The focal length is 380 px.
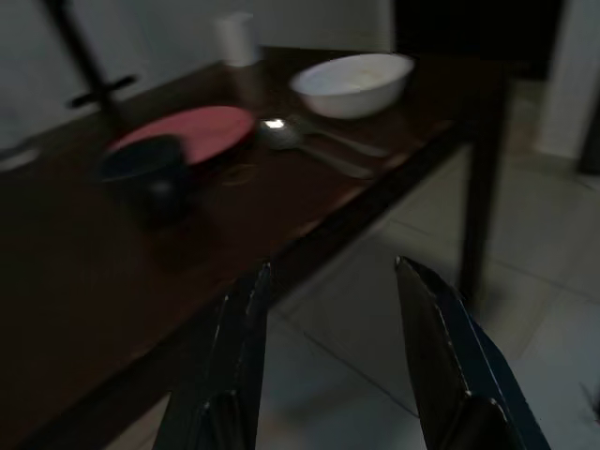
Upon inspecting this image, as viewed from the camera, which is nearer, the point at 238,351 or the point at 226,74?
the point at 238,351

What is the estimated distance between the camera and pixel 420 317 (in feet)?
0.29

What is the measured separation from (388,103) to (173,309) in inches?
13.88

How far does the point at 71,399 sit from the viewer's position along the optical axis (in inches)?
10.09

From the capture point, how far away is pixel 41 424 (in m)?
0.25

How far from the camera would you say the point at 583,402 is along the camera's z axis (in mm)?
788

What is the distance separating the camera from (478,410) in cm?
6.5

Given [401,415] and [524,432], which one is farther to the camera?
[401,415]

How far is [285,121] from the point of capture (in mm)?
531

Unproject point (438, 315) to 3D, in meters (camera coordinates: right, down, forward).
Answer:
(0.028, 0.019, 0.079)

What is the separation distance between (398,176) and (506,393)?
0.35 meters

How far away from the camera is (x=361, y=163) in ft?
1.33

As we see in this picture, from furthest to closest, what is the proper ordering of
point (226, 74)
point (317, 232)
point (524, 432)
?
point (226, 74), point (317, 232), point (524, 432)

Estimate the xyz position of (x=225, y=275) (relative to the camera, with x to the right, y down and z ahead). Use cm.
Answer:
(-6.5, 4.2, 31.9)

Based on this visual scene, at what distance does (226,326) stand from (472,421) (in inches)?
1.90

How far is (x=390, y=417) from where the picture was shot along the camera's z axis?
82.6 centimetres

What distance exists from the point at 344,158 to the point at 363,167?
1.17 inches

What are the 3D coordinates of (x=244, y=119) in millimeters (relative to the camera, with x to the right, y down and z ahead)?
(-86, -153, 557)

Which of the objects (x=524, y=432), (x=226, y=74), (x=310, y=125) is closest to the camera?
(x=524, y=432)

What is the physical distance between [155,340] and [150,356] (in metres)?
0.01

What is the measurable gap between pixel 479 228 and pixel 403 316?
2.554 feet

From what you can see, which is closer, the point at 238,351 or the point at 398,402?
the point at 238,351

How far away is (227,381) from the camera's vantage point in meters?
0.07
